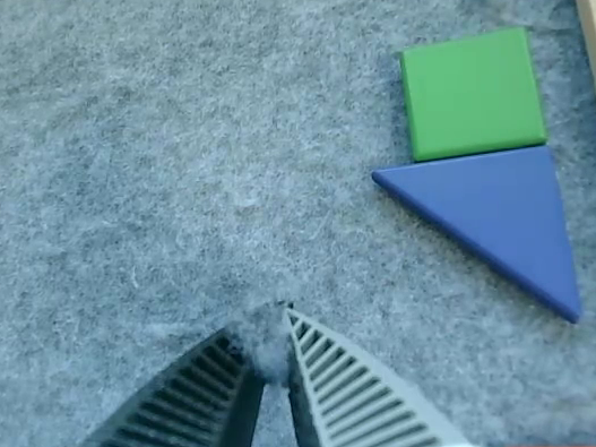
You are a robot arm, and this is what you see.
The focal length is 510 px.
The estimated depth of the spot at pixel (407,308) from the camera is 14.2 centimeters.
The scene depth at the spot at pixel (507,378) is 13.2 centimeters.
Along the camera's viewing axis, the grey felt counter at (108,136) is 18.1 centimeters out.
The flat green square at (471,94) has a depth from the camera of 14.0 centimeters.
